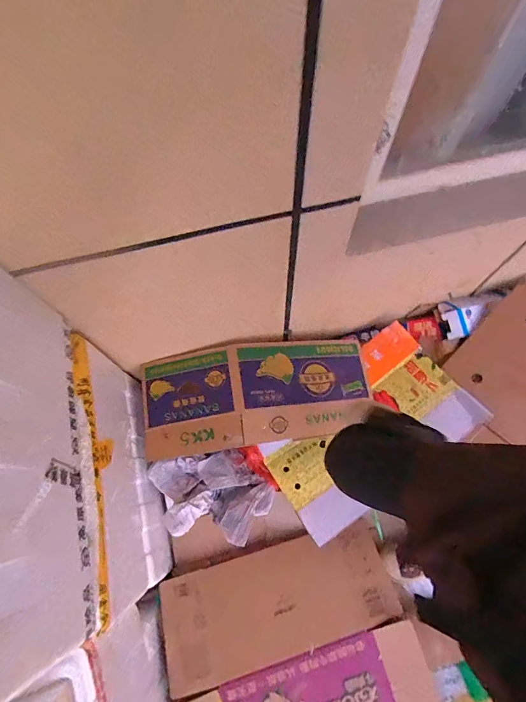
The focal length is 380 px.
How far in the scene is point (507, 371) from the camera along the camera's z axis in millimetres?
1194

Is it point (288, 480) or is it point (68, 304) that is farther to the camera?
point (288, 480)

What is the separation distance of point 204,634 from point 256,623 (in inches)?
5.50

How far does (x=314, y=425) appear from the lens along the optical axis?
1147mm

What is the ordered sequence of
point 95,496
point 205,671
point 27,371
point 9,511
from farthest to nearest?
point 205,671 → point 95,496 → point 27,371 → point 9,511

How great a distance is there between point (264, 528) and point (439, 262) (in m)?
0.975

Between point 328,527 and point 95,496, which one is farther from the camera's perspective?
point 328,527

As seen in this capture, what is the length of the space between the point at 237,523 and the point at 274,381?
1.345ft

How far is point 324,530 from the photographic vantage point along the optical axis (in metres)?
1.086

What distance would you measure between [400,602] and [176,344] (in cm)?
97.3

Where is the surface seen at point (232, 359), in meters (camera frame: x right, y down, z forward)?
(-0.091, 0.025, 1.134)

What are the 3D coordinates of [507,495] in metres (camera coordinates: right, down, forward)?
(0.297, 0.175, 0.467)

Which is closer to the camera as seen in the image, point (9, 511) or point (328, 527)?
point (9, 511)

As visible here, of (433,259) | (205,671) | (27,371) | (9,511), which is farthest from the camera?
(433,259)

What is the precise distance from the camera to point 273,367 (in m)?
1.170

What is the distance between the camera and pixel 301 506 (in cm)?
114.9

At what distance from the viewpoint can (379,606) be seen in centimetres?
106.7

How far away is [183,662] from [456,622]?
808 mm

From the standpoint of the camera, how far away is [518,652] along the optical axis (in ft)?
1.376

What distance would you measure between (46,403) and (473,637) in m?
0.707

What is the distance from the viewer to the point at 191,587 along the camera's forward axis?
41.87 inches

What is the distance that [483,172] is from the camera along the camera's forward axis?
0.907 m

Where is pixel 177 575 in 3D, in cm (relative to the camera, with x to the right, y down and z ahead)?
(-25.0, 65.6, 112.4)
